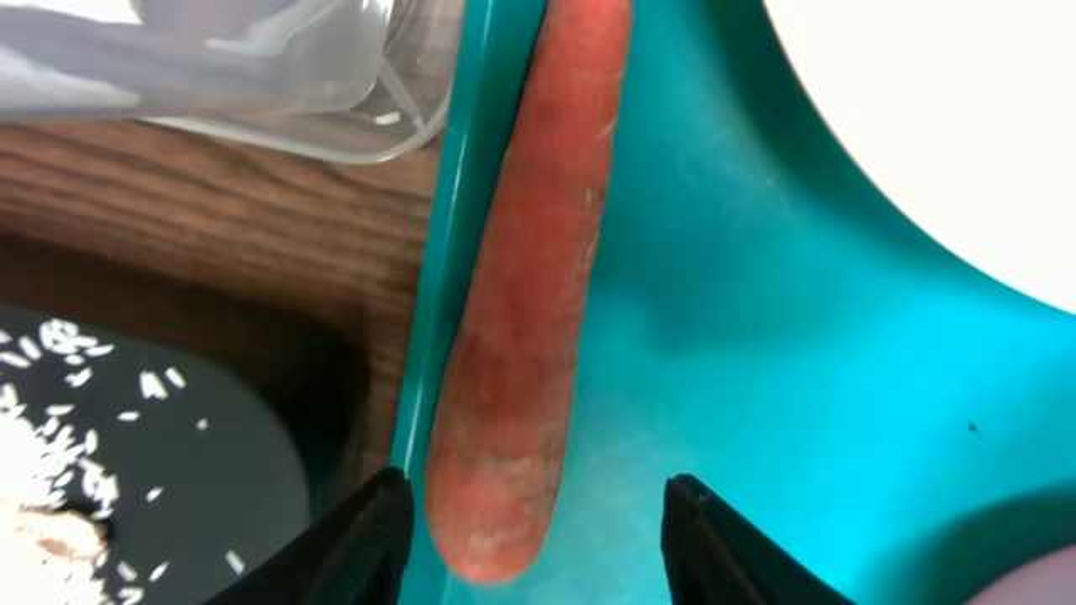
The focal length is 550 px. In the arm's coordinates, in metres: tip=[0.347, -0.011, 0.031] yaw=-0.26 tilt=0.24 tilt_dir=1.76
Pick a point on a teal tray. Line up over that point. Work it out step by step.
Teal tray: at (816, 368)
Going straight down, the gripper lands at: (540, 465)
Error right in the image ≈ 0.058 m
Error up in the image ≈ 0.013 m
Image right, in the arm's axes = (cos(yaw), sin(yaw)) = (cos(-0.26), sin(-0.26)) = (0.966, -0.257)
Image up, in the arm's axes = (-sin(yaw), cos(yaw)) = (0.257, 0.966)
Move = error right × image right + error up × image up = 0.058 × (0.966, -0.257) + 0.013 × (0.257, 0.966) = (0.059, -0.002) m
Target = tip + move = (0.347, -0.011) + (0.059, -0.002) = (0.406, -0.013) m
Length of the move = √(0.059² + (-0.002)²) = 0.059 m
Lined up to begin with (within 0.02 m)? 0.059 ≥ 0.02, so no
